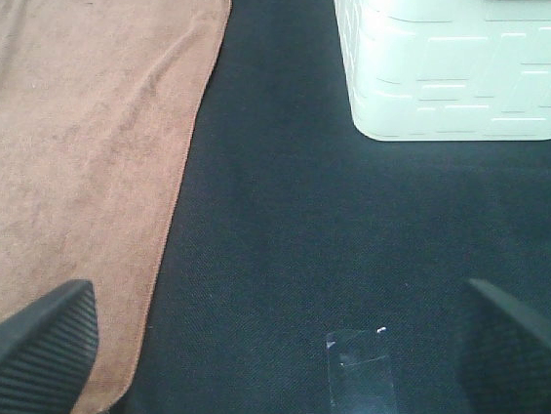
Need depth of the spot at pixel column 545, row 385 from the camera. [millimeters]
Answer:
87 millimeters.
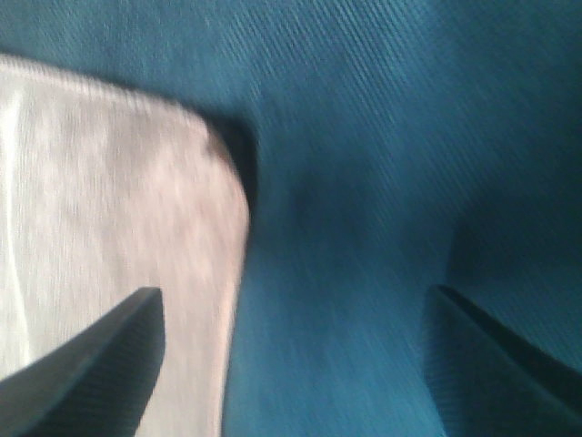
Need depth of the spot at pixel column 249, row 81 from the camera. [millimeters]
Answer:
142 millimeters.
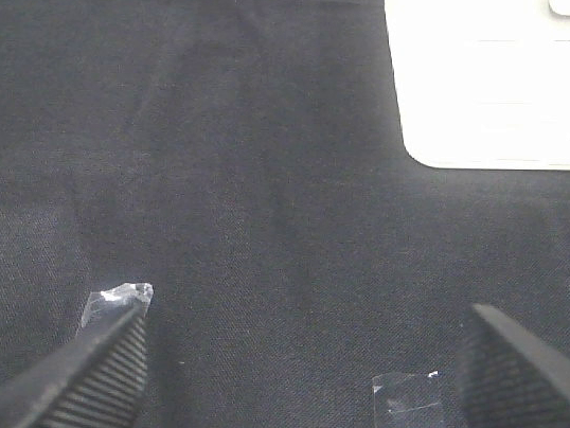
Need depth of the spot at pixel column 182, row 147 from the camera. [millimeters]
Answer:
500 millimeters.
